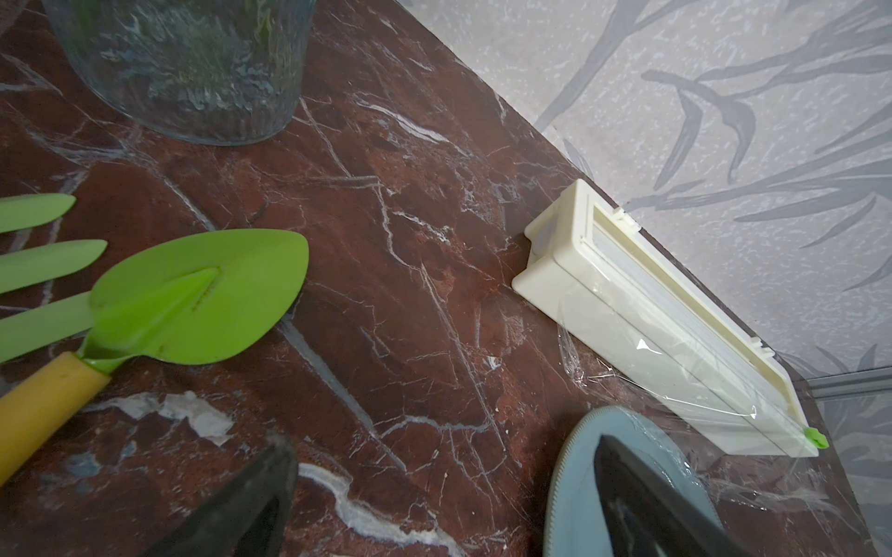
Prompt: The green trowel should sit in the middle of the final image. Trimming is not allowed, only adding canvas: which side, right or left?
Response: left

Prompt: For the green trowel to come late in a sideways sweep across the picture, which side should the sweep start on, left or right?
Response: right

